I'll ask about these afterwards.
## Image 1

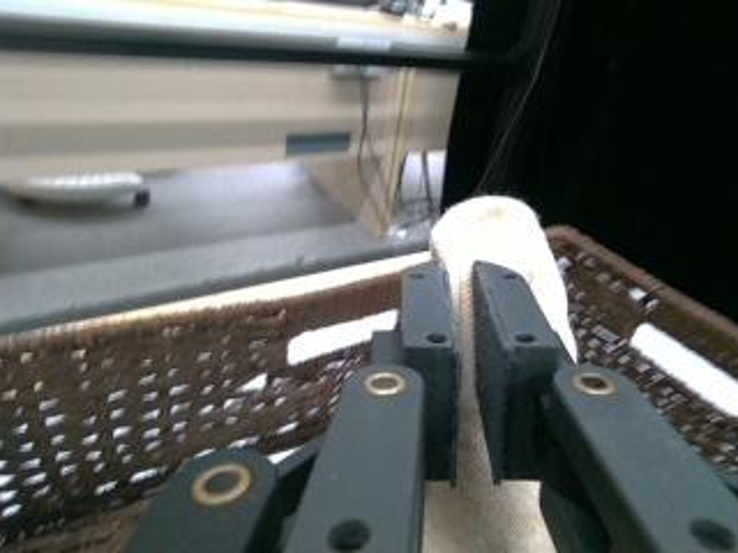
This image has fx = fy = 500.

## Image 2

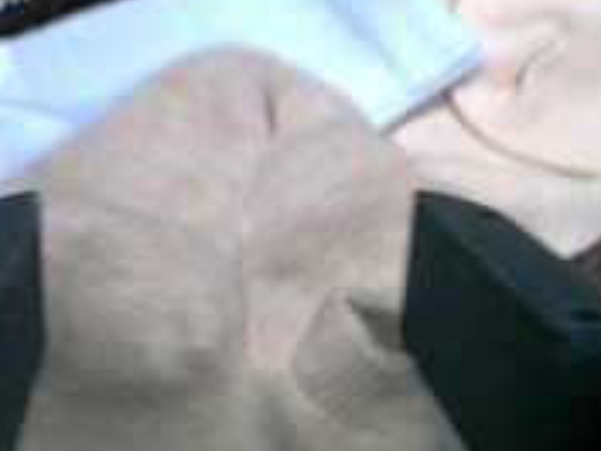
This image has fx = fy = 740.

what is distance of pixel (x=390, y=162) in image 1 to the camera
Around 69.1 in
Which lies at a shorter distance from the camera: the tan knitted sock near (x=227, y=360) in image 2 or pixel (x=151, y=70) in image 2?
The tan knitted sock near (x=227, y=360) in image 2
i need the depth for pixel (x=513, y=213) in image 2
Around 7.2 in
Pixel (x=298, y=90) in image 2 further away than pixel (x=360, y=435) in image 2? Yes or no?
Yes
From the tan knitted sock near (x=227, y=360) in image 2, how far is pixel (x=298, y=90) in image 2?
Around 2.2 in
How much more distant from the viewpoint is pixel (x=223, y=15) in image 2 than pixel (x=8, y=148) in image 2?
Around 2.0 in
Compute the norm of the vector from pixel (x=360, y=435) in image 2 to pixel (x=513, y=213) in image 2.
Around 4.2 in
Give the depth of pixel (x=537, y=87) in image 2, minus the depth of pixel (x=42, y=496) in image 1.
-2.7 in
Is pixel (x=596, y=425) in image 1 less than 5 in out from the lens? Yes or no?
Yes
